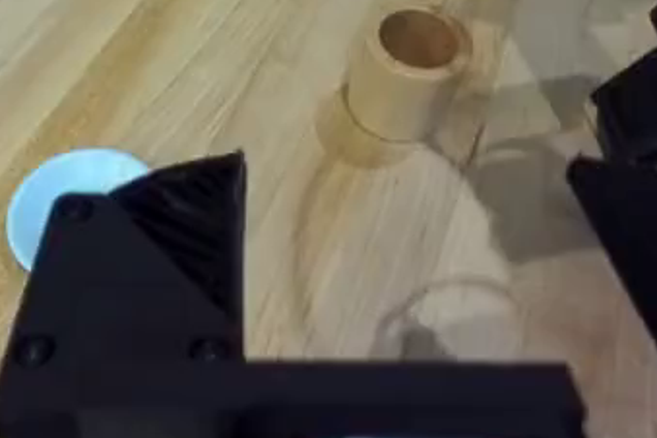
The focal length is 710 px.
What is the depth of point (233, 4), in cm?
46.9
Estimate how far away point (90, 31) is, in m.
0.448
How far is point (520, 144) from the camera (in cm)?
41.4
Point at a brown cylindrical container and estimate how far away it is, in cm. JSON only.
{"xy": [417, 88], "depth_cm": 37.1}
